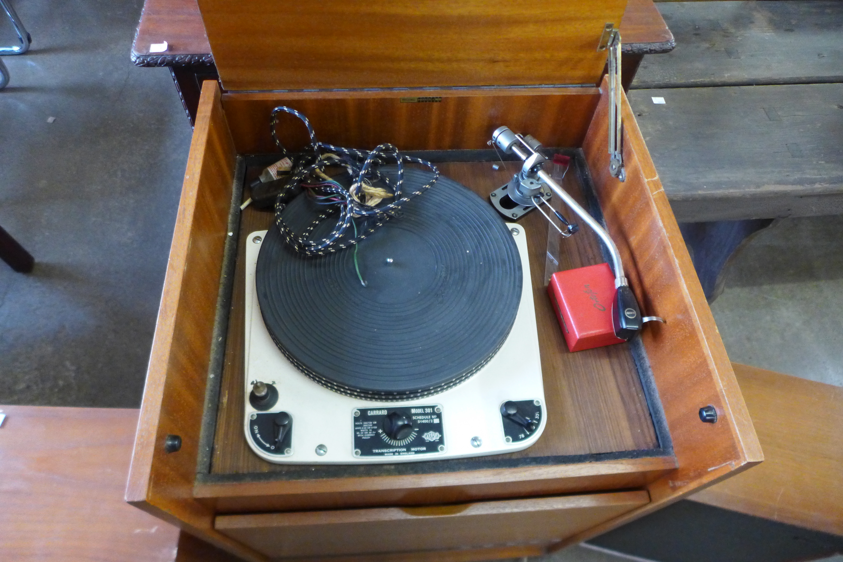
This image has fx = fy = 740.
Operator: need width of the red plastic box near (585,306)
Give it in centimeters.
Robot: 6.6 cm
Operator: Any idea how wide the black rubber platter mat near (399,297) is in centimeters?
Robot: 28.5 cm
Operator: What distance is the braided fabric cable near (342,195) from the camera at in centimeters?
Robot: 87.8 cm
